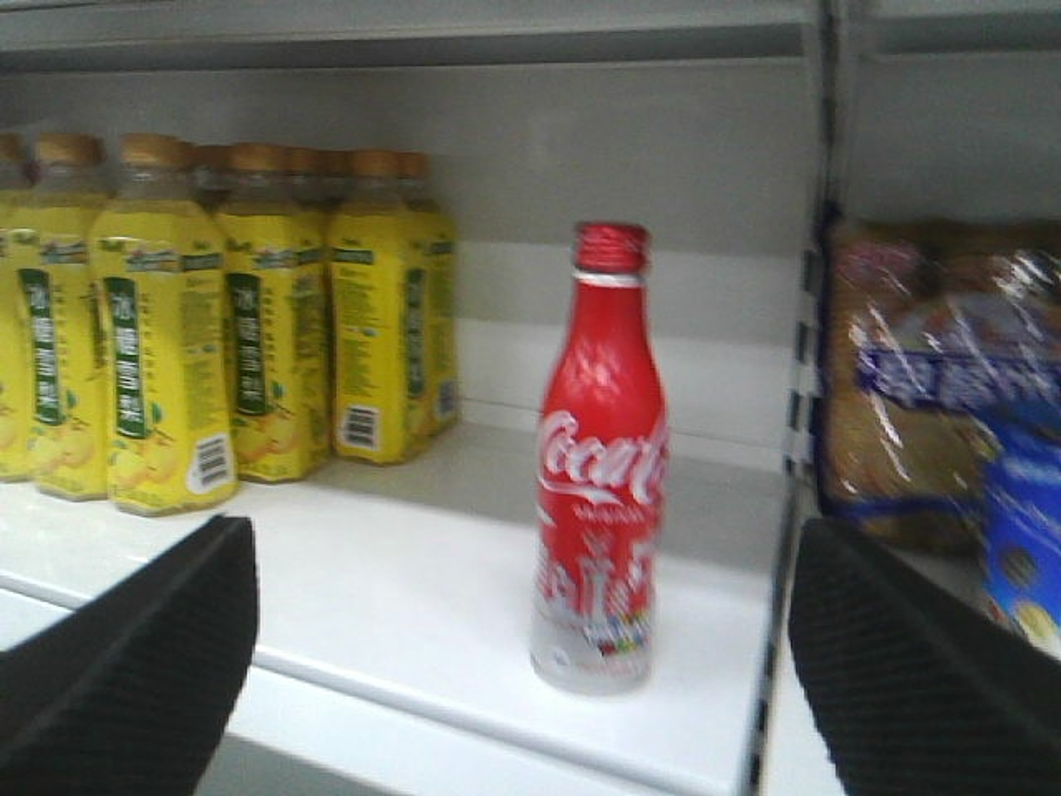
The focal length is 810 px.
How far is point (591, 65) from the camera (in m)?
0.565
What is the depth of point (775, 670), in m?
0.347
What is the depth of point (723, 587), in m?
0.412
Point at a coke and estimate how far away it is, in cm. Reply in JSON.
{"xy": [602, 430], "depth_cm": 30.8}
